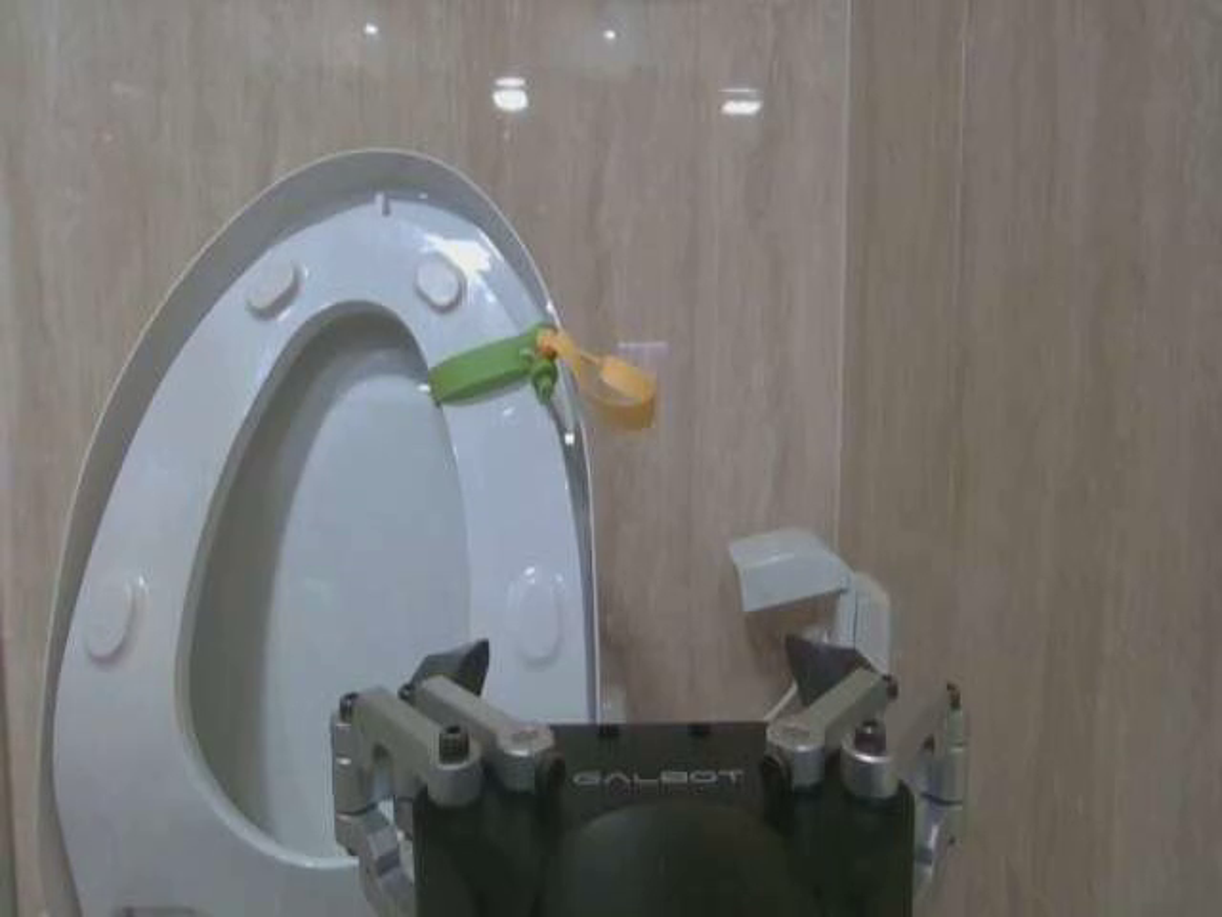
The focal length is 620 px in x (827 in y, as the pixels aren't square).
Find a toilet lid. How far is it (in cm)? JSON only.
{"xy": [291, 530], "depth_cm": 49.0}
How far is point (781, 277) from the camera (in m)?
0.765
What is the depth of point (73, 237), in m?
0.759
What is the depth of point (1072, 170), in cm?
39.2
